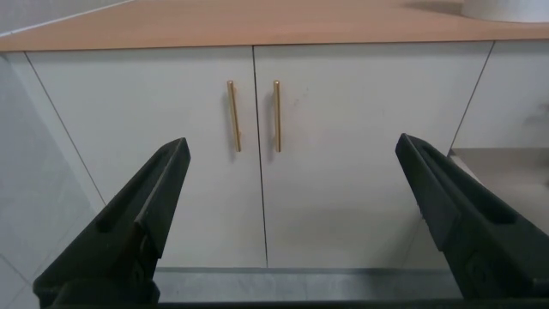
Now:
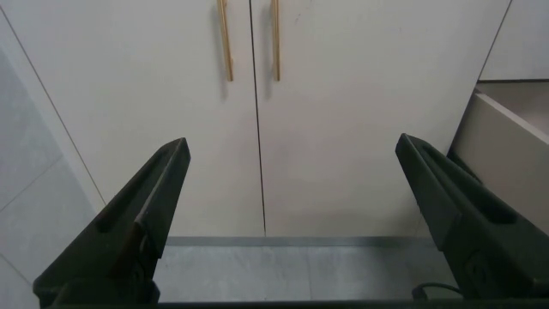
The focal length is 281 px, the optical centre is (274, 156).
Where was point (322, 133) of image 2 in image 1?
[318, 186]
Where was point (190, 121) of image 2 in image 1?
[202, 177]
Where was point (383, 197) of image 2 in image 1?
[372, 236]
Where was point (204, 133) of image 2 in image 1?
[214, 186]
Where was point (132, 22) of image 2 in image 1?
[155, 104]
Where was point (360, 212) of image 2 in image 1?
[352, 247]
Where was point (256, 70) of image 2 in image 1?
[260, 140]
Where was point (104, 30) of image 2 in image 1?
[130, 109]
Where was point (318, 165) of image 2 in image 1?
[314, 210]
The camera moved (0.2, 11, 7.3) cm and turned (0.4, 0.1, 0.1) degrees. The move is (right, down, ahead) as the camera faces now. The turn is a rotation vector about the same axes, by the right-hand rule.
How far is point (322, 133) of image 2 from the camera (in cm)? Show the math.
In image 1: (318, 186)
Lens distortion: small
Without the rotation = (318, 186) rotated by (-0.4, -0.1, -0.1) degrees = (318, 188)
Disparity in y = 188 - 133 = 55 px
Pixels from centre = 188 - 156 = 32 px
Depth = (focal length * move down - pixels from centre * move ahead) / disparity = (281 * 11 - 32 * 7.3) / 55 = (3091 - 233.6) / 55 = 2857.4 / 55 = 52.0 cm
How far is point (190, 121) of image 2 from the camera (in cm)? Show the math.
In image 1: (202, 177)
Lens distortion: small
Without the rotation = (202, 177) rotated by (-0.4, -0.1, -0.1) degrees = (201, 179)
Disparity in y = 179 - 121 = 58 px
Pixels from centre = 179 - 156 = 23 px
Depth = (focal length * move down - pixels from centre * move ahead) / disparity = (281 * 11 - 23 * 7.3) / 58 = (3091 - 167.9) / 58 = 2923.1 / 58 = 50.4 cm
